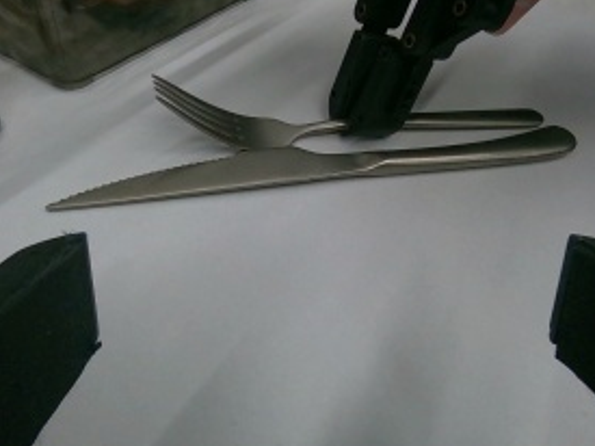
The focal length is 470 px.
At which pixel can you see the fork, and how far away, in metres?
[256, 126], 0.201 metres

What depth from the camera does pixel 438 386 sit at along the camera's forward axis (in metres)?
0.142

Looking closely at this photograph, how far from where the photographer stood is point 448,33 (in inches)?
6.69

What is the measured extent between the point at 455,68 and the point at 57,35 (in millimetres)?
206

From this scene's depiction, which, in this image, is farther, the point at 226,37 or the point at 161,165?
the point at 226,37

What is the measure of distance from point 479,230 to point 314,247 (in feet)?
0.225

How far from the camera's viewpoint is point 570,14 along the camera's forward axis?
1.148ft

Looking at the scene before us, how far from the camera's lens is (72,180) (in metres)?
0.172

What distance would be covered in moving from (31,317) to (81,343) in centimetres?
1.6

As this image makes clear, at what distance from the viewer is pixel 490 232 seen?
18.7cm

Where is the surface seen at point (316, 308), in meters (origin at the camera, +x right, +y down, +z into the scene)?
(0.006, 0.028, 0.153)

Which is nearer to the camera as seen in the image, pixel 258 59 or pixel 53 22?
pixel 53 22

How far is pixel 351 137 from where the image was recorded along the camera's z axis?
8.39 inches

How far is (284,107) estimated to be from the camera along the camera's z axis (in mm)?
222

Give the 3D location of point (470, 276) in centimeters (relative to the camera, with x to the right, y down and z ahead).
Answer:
(6.2, 1.9, 17.2)

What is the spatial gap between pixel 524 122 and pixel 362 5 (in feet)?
0.344

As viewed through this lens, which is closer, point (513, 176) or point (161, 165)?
point (161, 165)

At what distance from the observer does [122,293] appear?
0.145 metres
